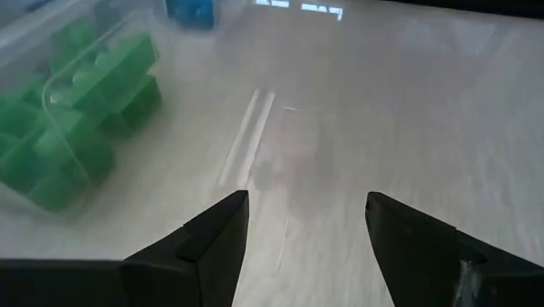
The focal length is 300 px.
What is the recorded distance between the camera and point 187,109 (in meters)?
0.340

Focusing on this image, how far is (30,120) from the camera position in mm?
225

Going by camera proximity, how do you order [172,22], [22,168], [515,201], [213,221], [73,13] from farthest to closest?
[172,22]
[515,201]
[22,168]
[73,13]
[213,221]

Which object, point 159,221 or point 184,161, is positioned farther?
point 184,161

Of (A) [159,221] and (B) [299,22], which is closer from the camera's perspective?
(A) [159,221]

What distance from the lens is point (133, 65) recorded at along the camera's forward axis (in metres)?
0.285

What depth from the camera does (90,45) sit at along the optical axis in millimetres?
221

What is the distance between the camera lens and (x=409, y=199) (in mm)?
266

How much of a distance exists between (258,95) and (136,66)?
137mm

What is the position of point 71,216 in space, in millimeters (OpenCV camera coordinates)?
(-171, 54, 251)

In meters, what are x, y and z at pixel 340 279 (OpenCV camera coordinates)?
(0.051, 0.094, 0.221)

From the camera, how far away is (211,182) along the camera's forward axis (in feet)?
0.905

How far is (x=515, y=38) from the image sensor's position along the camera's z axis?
17.75 inches

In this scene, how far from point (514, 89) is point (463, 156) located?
0.515ft

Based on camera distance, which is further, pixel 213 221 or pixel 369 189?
pixel 369 189

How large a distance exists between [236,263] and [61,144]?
20.3cm

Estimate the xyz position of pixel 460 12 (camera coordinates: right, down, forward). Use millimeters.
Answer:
(323, -242, 501)

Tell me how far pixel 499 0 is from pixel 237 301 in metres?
0.629

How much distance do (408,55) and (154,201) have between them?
0.382 meters

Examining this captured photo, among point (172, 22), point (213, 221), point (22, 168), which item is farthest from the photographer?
point (172, 22)

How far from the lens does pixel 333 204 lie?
0.860ft

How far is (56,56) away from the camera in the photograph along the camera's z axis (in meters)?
0.191

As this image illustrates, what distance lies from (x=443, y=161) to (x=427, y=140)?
0.029m
